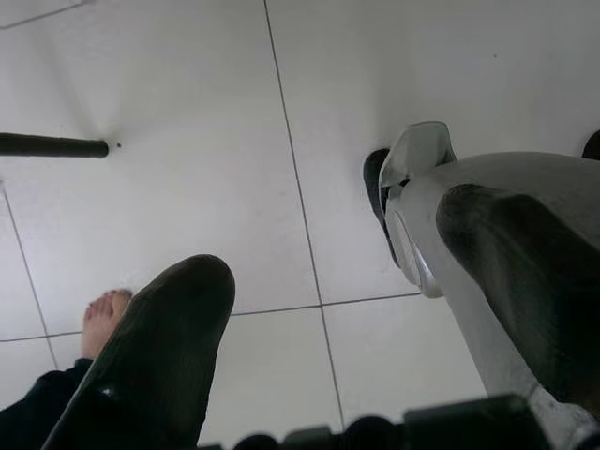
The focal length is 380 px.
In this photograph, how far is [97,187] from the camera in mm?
628

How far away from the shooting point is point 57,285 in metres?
0.67

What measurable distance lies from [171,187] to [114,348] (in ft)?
1.89

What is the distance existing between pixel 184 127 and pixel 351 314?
392 millimetres

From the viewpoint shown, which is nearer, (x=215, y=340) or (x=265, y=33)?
(x=215, y=340)

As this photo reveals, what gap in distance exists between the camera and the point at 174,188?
1.999 feet

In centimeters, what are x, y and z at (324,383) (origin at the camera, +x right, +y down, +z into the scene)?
(3.7, 27.0, 64.8)

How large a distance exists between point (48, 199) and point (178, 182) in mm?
238

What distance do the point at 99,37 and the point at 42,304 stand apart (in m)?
0.46

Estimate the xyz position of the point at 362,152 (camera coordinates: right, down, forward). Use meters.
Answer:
(0.086, -0.104, 0.555)

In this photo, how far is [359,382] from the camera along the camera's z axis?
24.99 inches

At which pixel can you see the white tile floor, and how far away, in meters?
(188, 94), 0.566 meters

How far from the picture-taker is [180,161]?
0.60 m

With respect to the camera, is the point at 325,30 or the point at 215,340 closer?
the point at 215,340

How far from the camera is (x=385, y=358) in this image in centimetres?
62.7

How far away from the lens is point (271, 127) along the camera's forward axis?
562 mm

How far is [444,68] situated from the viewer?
522 millimetres
